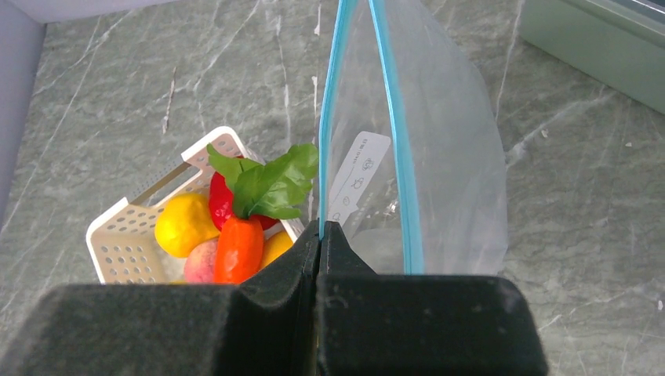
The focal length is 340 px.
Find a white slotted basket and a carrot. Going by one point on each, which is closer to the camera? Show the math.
White slotted basket: pixel (130, 260), depth ≈ 40.6 cm
Carrot: pixel (241, 235), depth ≈ 31.3 cm
Comparison: 31.3 < 40.6
Closer: carrot
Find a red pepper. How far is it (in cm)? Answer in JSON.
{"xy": [220, 201], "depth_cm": 35.2}
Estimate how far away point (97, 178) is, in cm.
49.5
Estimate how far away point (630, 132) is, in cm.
34.1
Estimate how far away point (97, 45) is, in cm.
55.4
